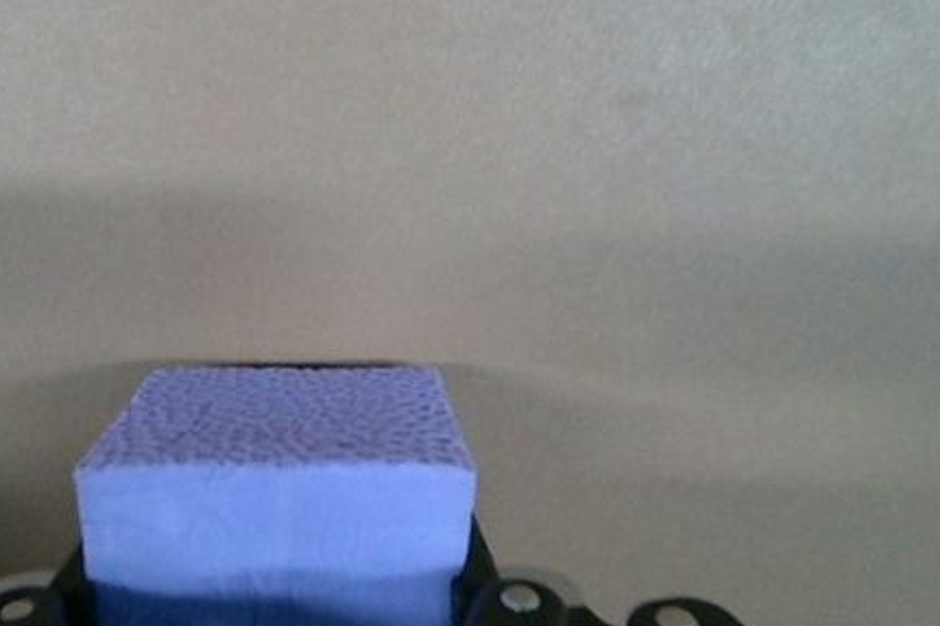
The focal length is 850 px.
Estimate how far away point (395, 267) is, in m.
0.186
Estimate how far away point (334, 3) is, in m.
0.183
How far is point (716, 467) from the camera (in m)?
0.190
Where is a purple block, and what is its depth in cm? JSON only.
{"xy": [275, 515], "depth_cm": 11.9}
